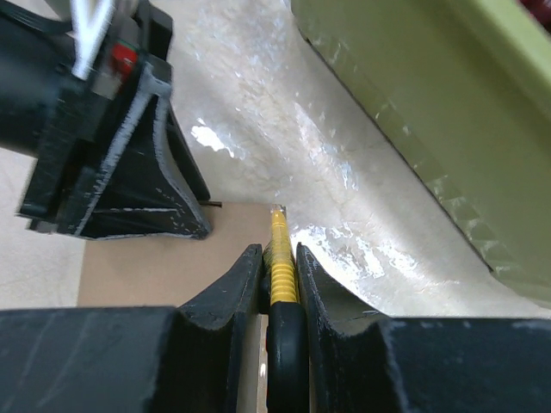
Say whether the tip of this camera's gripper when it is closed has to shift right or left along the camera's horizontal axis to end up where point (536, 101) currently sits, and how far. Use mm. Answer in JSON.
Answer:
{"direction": "right", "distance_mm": 85}

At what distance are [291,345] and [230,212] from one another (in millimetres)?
154

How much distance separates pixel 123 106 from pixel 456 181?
0.181 metres

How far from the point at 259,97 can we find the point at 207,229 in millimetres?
123

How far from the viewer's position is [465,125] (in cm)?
15.8

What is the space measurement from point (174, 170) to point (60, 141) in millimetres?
56

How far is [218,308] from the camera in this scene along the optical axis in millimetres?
79

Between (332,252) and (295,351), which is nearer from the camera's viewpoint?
(295,351)

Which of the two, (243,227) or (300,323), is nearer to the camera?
(300,323)

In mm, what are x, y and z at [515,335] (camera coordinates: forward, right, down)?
(33, 23, 12)

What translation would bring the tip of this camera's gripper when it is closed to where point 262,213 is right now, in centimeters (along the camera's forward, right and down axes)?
(8.0, -1.2, -1.7)

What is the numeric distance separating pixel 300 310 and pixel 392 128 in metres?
0.179

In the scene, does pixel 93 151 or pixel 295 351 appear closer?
pixel 295 351

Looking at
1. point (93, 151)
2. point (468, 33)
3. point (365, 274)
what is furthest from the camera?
point (365, 274)

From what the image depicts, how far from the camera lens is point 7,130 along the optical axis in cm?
13.0

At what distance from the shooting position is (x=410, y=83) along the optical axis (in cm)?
17.6

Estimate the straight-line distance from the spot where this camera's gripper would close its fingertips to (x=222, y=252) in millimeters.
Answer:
86

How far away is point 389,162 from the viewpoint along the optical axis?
0.271 meters

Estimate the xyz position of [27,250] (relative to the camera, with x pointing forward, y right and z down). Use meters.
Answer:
(0.256, -0.195, 0.030)

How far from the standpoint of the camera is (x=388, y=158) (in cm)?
27.1

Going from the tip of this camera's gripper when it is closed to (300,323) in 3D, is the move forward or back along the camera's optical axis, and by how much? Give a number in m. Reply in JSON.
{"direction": "back", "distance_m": 0.059}

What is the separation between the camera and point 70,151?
13.2cm

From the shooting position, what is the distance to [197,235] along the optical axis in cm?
22.1

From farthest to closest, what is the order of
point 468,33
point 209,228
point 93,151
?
point 209,228 > point 93,151 > point 468,33

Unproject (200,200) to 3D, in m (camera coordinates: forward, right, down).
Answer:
(0.235, -0.057, -0.008)

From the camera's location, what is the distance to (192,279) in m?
0.224

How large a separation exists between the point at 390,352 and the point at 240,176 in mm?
242
